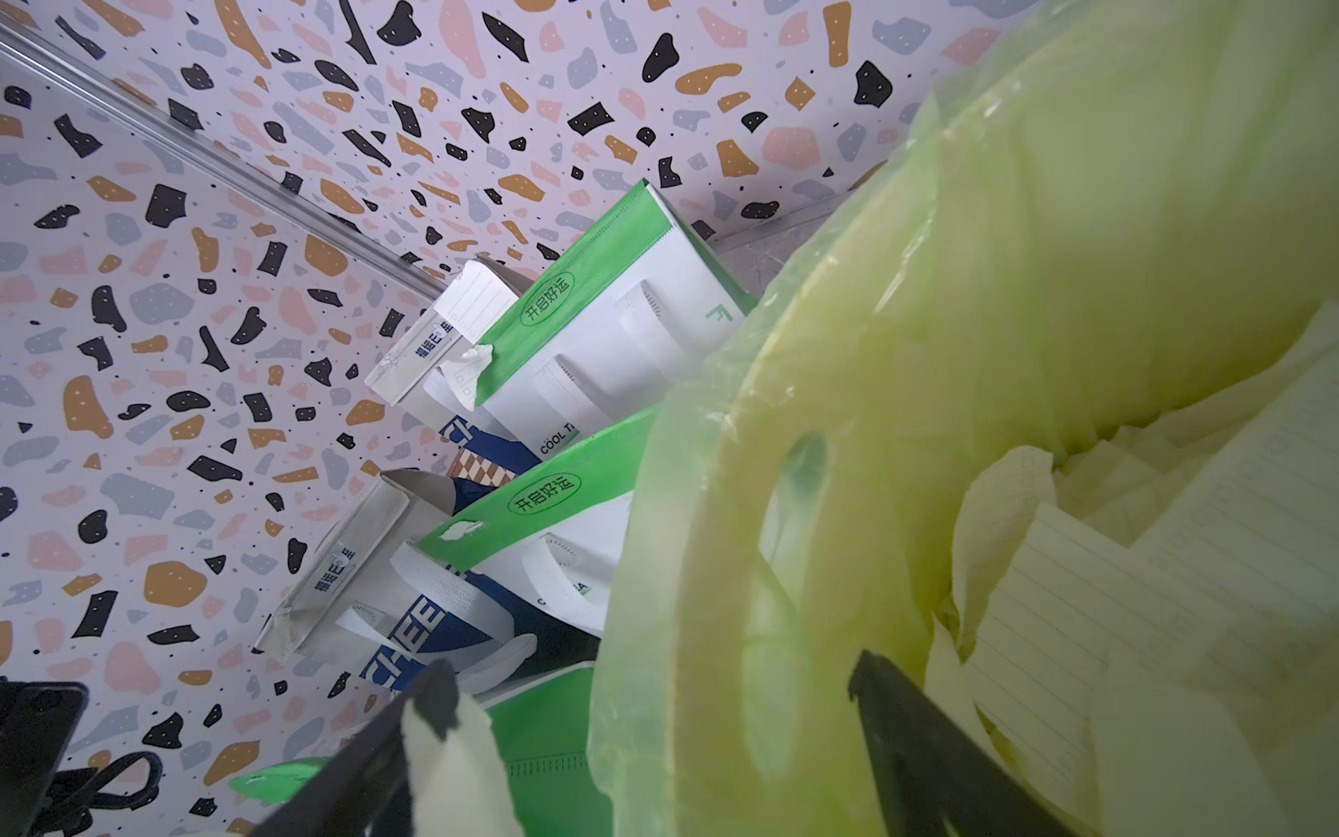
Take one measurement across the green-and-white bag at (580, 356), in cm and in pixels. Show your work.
Physical size ≈ 19.3 cm
Opposite edges: (506, 427), (702, 243)
Size in pixels = √((702 − 506)² + (427 − 243)²) = 269 px
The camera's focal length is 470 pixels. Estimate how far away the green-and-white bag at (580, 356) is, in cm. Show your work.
Depth = focal length × physical size ÷ size in pixels = 470 × 19.3 ÷ 269 = 33.7 cm
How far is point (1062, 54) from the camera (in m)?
0.096
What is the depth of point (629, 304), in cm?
30.1
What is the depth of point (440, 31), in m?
0.466
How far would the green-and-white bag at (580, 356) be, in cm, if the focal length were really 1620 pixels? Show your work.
Depth = focal length × physical size ÷ size in pixels = 1620 × 19.3 ÷ 269 = 116.2 cm
